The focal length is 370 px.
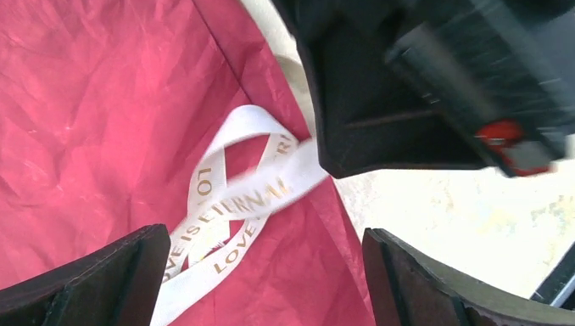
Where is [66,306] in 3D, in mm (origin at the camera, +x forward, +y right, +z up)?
(76, -48, -31)

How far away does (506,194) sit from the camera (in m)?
0.297

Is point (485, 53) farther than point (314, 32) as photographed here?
No

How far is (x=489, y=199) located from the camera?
0.962 feet

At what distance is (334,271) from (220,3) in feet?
0.560

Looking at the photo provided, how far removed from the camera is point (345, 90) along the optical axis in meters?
0.124

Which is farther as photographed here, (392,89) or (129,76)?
(129,76)

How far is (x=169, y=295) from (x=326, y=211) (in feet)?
0.342

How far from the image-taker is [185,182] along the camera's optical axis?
21.8 cm

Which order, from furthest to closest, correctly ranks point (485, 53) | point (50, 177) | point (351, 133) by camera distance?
point (50, 177)
point (351, 133)
point (485, 53)

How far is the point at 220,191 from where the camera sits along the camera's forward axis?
21.9 cm

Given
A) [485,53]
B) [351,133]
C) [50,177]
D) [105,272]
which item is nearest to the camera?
[485,53]

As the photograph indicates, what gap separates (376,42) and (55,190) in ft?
0.633

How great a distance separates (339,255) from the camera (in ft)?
0.732

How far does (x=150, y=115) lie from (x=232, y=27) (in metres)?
0.070

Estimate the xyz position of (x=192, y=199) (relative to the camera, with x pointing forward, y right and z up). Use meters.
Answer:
(0.218, -0.057, -0.022)

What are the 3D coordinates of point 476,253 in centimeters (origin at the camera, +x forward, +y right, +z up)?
(29.3, 15.2, -7.3)

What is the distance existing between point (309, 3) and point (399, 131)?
53 mm

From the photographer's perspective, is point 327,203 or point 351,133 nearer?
point 351,133

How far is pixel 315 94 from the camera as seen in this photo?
128 millimetres

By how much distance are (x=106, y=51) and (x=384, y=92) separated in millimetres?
156

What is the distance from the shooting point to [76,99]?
0.196 metres

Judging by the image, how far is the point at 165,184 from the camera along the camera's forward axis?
216mm
